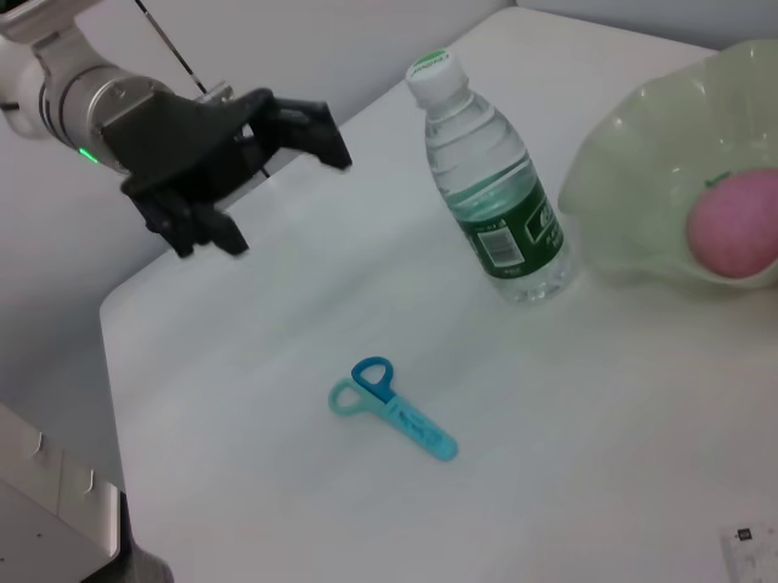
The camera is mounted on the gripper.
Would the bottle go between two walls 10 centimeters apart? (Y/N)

Y.

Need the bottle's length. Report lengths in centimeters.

About 17.7 centimeters.

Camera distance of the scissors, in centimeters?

About 48.7 centimeters.

